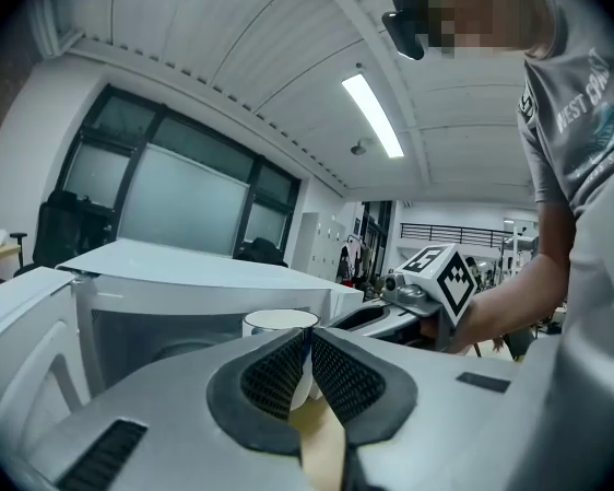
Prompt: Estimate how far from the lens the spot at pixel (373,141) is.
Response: 83.3 in.

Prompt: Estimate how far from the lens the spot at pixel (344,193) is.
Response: 148.1 in.

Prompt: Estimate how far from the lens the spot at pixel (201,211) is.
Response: 84.0 in.

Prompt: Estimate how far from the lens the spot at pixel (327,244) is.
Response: 114.2 in.

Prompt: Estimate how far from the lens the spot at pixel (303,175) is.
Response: 121.7 in.

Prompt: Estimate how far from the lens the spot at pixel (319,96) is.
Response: 61.7 in.

